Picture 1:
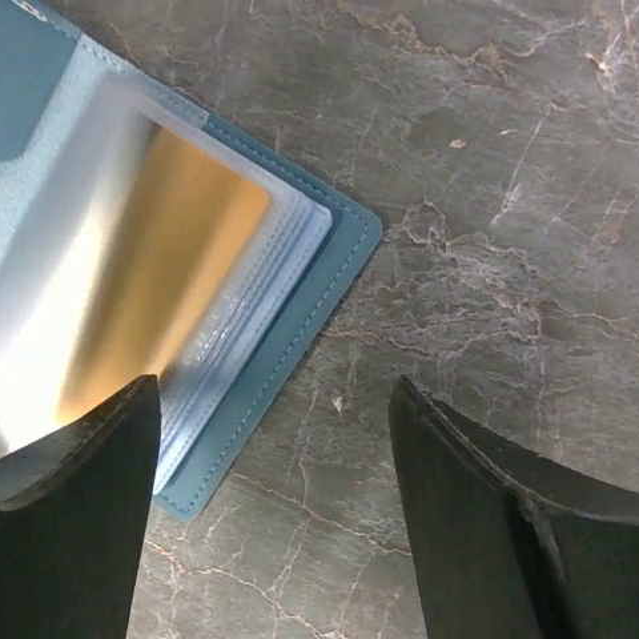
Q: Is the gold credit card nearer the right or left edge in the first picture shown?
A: left
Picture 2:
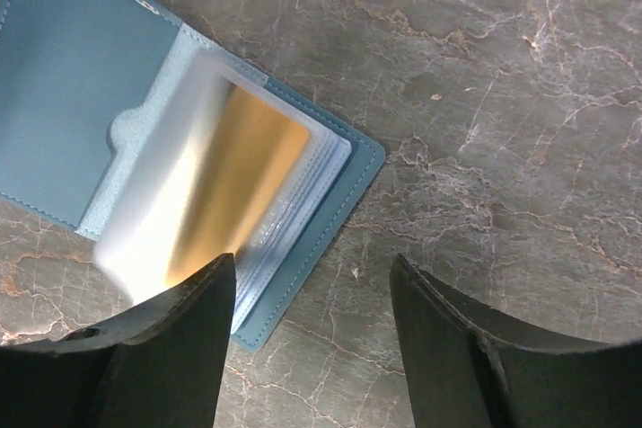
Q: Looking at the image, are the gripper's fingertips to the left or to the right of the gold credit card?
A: right
